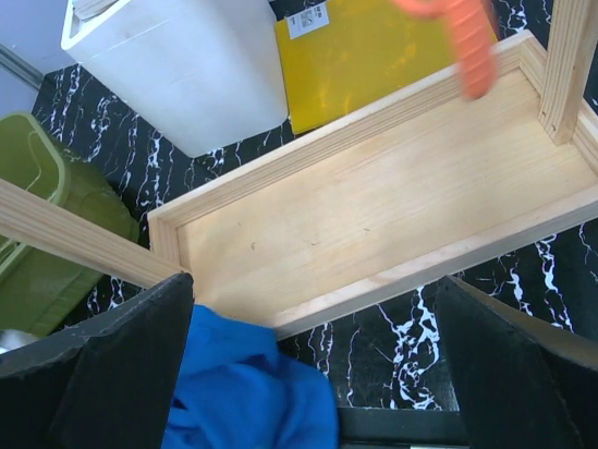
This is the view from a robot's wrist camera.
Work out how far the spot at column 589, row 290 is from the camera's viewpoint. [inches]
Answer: about 16.8 inches
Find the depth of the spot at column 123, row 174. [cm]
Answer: about 77.8 centimeters
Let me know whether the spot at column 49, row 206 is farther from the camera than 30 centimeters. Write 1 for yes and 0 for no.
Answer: 1
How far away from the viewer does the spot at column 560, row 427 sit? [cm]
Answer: about 6.9 centimeters
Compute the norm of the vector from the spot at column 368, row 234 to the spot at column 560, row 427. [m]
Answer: about 0.472 meters
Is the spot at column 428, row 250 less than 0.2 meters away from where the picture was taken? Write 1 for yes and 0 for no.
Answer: 0
